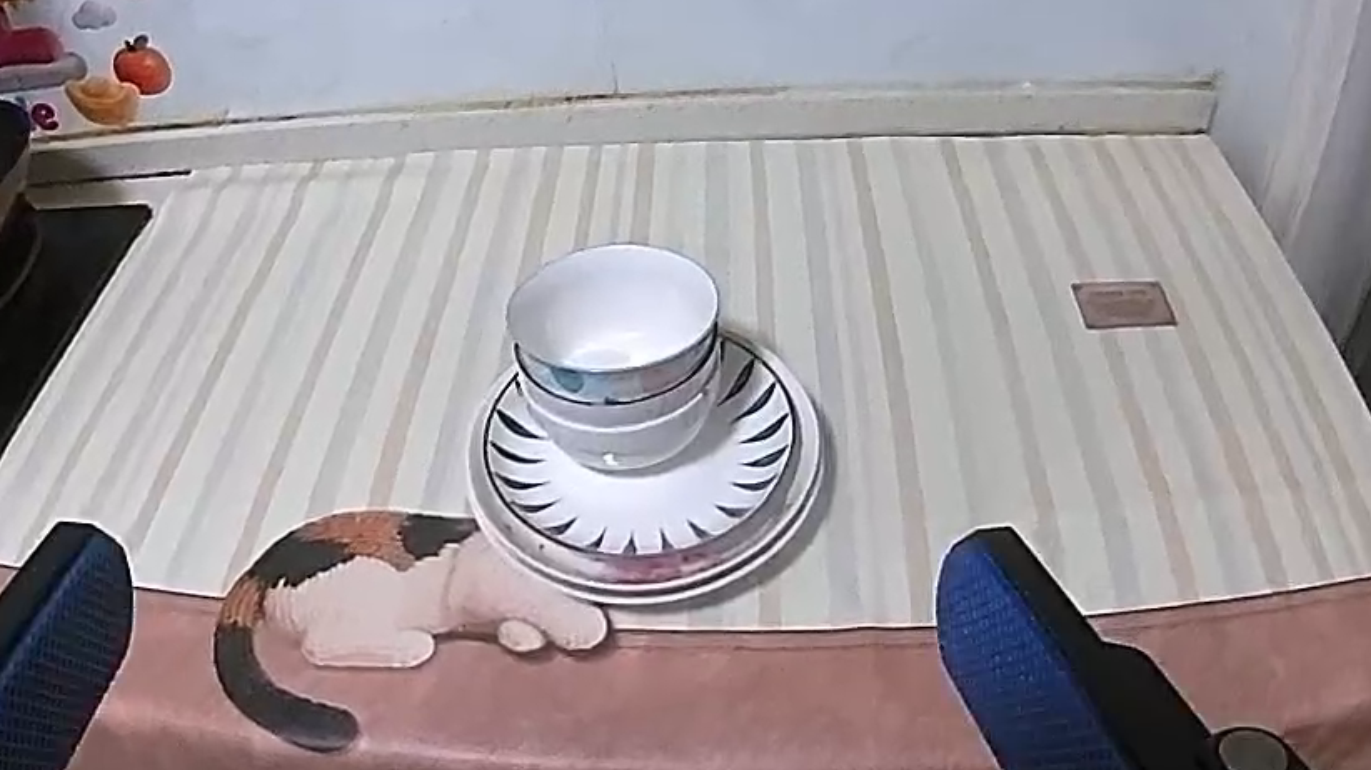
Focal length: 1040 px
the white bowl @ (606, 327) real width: 11 centimeters.
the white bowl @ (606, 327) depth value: 59 centimeters.
